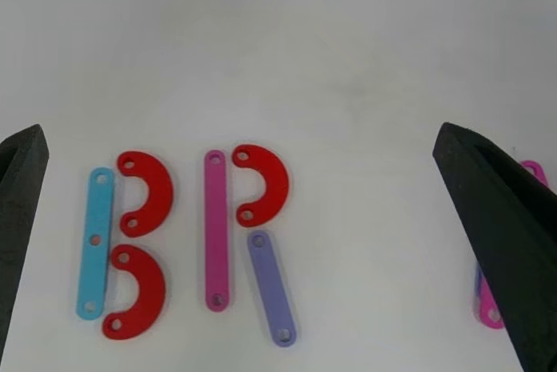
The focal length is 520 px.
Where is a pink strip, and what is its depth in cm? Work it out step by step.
Position in the image: (216, 192)
Edges: (216, 150), (216, 311)
Size in pixels = 311 − 150 = 161 px
Physical size ≈ 13.0 cm
Depth = focal length × physical size / size in pixels = 520 × 13.0 / 161 = 42.0 cm
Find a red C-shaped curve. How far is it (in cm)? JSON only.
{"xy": [252, 156], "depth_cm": 42.9}
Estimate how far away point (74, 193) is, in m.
0.431
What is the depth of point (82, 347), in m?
0.383
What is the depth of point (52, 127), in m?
0.456
